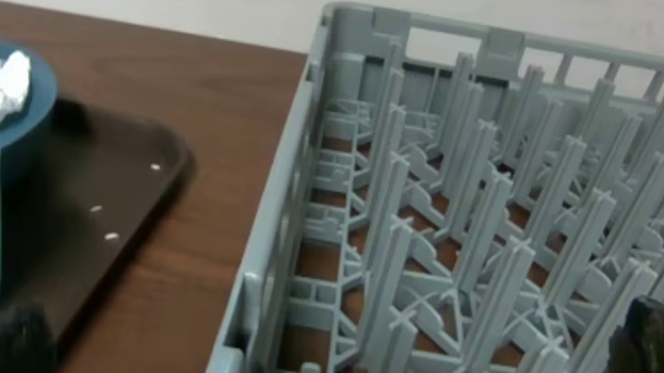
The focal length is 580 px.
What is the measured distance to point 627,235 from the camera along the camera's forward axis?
36.3cm

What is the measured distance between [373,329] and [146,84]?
0.329m

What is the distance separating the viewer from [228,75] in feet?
1.781

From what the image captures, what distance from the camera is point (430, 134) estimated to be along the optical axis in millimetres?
471

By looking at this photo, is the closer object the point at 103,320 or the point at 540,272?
the point at 103,320

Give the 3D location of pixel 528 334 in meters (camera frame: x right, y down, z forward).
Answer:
(0.101, 0.076, 0.305)

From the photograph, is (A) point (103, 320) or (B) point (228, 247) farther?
(B) point (228, 247)

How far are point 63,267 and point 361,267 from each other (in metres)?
0.164

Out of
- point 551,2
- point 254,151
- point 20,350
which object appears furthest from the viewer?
point 551,2

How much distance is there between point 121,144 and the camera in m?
0.418

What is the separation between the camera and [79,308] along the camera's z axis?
0.291m

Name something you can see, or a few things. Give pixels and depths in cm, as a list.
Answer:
- brown tray [146, 169]: 39.8 cm

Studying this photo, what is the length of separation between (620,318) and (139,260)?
25.0 cm

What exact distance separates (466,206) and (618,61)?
0.698 feet

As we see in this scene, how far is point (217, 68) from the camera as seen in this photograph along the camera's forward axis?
1.805ft

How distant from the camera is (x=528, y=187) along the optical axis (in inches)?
16.23

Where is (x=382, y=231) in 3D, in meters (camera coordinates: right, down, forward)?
(0.027, 0.023, 0.309)

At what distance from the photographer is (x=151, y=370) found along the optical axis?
278mm
